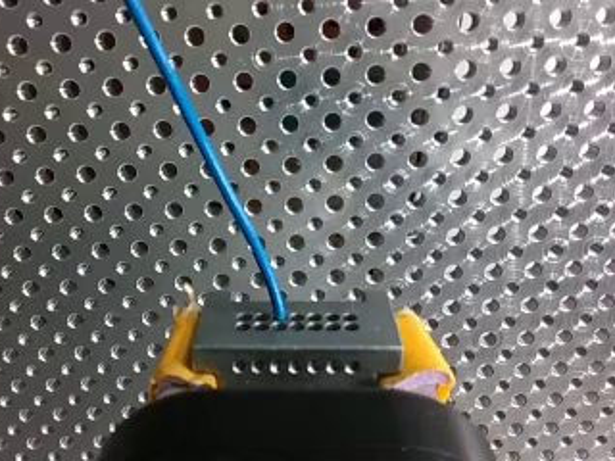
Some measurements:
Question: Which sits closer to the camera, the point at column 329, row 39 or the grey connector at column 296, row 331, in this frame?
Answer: The grey connector at column 296, row 331

